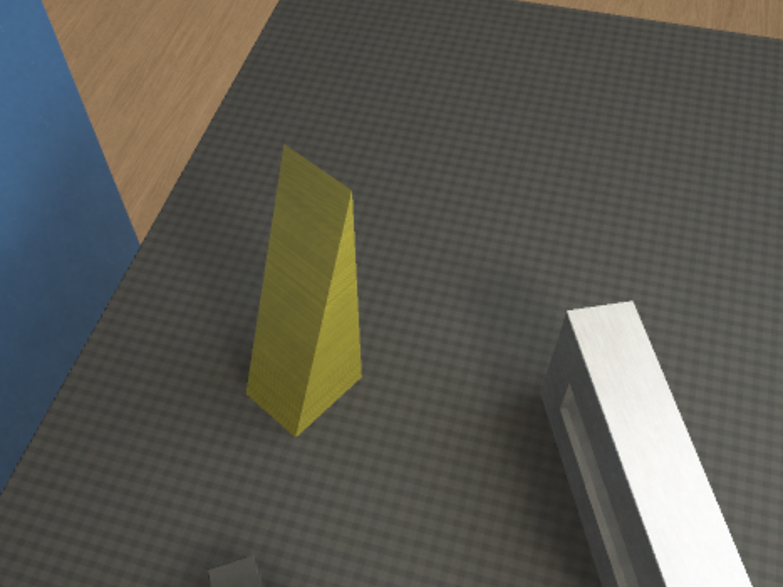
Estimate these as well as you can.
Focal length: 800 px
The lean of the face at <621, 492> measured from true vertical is 0°.
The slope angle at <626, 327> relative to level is 0°.
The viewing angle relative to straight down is 37°.
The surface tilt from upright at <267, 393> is 19°.
